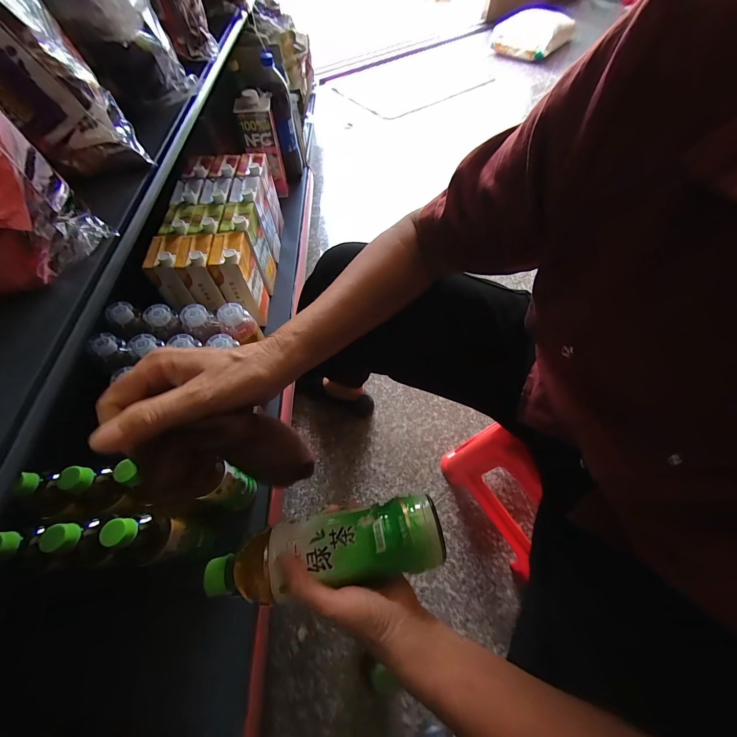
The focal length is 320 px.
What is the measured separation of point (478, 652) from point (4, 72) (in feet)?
2.143

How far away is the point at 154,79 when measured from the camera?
17.61 inches

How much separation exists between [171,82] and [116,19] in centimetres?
8.8

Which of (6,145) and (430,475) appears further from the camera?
(430,475)

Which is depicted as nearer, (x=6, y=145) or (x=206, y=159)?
(x=6, y=145)

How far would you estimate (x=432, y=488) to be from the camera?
75.8cm

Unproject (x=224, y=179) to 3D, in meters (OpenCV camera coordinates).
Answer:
(-0.353, -0.463, 0.782)

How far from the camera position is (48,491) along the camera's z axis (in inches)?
17.68

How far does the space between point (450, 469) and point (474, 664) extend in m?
0.518

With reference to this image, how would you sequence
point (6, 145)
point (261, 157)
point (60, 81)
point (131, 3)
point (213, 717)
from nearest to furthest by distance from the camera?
point (6, 145)
point (60, 81)
point (131, 3)
point (213, 717)
point (261, 157)

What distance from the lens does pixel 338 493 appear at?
2.446 ft

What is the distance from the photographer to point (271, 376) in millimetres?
240

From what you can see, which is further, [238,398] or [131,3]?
[131,3]

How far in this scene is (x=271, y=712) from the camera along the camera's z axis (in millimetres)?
575

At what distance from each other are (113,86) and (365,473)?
0.775 m

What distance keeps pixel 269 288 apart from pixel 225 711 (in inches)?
33.01

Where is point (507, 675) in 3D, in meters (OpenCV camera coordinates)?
(0.102, 0.226, 0.235)

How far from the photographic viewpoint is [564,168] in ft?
0.634

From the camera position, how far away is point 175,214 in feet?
2.351

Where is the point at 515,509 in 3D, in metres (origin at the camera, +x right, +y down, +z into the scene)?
(0.334, 0.321, 0.728)

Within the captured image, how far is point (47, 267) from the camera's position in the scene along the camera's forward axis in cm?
27.7

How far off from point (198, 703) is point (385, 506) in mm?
550

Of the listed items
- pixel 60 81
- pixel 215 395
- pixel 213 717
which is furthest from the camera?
pixel 213 717
